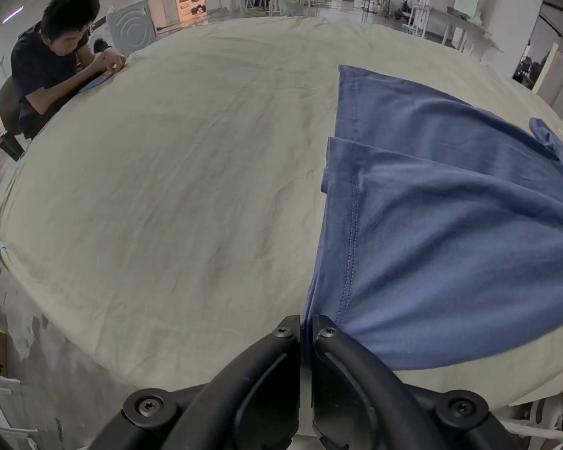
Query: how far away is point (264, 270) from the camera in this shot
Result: 0.137 m.
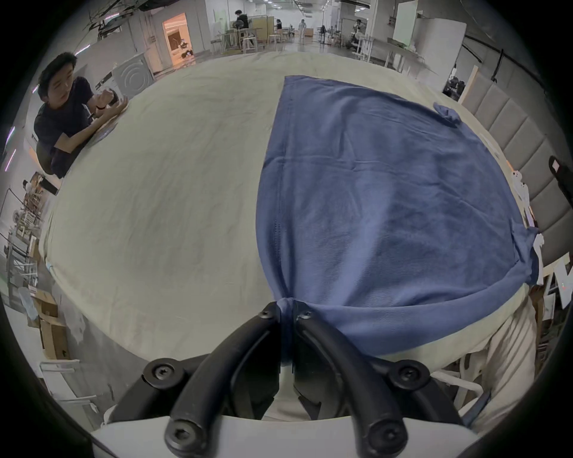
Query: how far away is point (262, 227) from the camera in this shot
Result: 0.139 m.
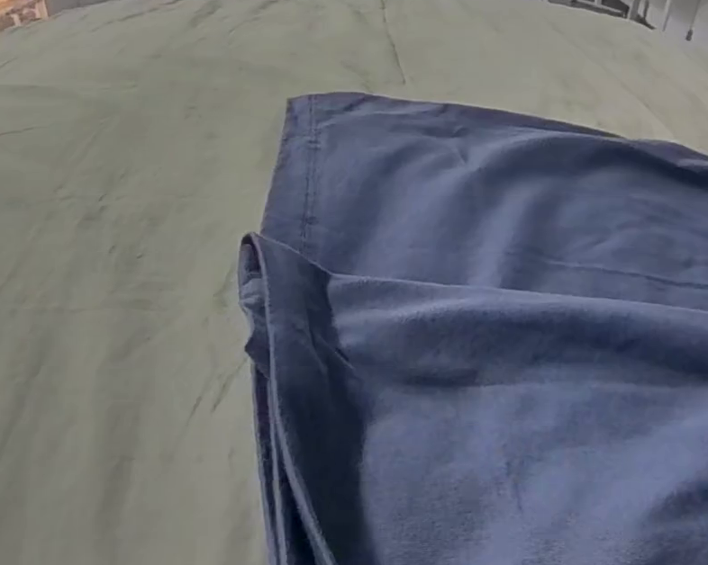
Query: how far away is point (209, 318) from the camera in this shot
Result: 0.185 m.
